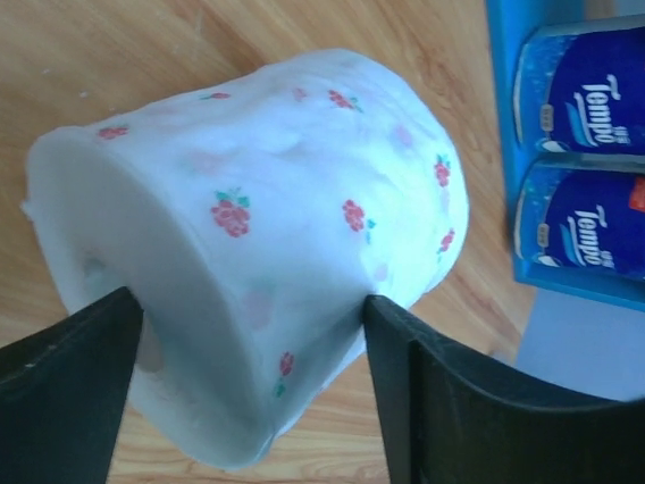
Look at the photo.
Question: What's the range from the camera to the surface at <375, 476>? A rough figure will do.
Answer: Estimated at 40 centimetres.

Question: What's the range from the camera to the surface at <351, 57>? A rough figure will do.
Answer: Estimated at 18 centimetres.

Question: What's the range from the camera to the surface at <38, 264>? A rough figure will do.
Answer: Estimated at 17 centimetres.

